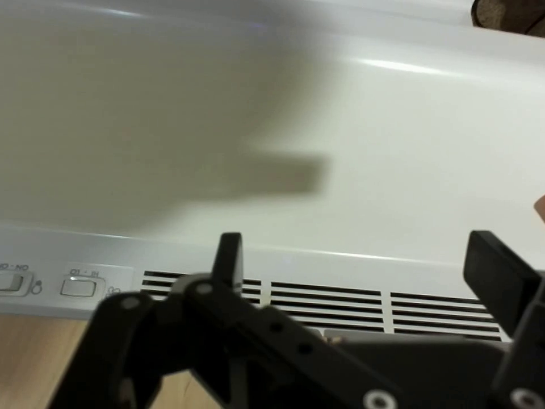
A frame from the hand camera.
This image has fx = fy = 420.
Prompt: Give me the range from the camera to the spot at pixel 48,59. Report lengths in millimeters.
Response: 224mm

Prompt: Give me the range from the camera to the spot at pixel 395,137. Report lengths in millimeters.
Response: 258mm

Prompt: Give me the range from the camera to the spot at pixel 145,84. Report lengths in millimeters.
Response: 234mm

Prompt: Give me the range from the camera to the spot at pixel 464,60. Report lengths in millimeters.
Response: 233mm

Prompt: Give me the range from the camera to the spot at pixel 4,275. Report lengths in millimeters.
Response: 281mm

